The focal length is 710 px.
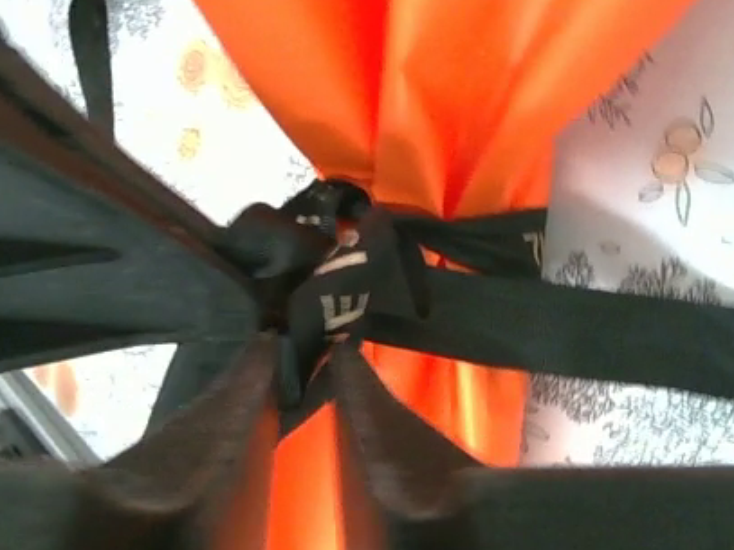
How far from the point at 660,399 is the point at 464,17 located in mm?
119

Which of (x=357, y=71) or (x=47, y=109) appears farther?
(x=357, y=71)

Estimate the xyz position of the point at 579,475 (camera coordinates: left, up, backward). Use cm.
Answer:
(-1.0, -1.0, -3.6)

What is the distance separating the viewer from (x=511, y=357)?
19.2cm

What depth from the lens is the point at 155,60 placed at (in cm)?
37.4

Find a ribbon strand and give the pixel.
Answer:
(345, 276)

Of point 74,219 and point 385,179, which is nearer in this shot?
point 74,219

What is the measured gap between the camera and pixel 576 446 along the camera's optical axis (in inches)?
8.83

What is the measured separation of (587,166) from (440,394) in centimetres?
8.1

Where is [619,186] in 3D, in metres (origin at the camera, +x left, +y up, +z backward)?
(-0.073, 0.026, -0.211)

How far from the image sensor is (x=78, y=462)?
1.505 ft

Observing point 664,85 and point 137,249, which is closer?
point 137,249

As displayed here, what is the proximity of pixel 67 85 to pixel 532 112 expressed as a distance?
37.3 centimetres

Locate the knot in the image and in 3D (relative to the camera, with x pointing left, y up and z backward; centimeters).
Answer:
[311,359], at (1.2, -1.9, -15.6)

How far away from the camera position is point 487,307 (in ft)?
0.624

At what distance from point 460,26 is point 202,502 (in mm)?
141

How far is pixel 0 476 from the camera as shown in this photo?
0.033 metres

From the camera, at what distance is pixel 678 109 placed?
19.9cm

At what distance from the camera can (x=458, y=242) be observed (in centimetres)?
19.4
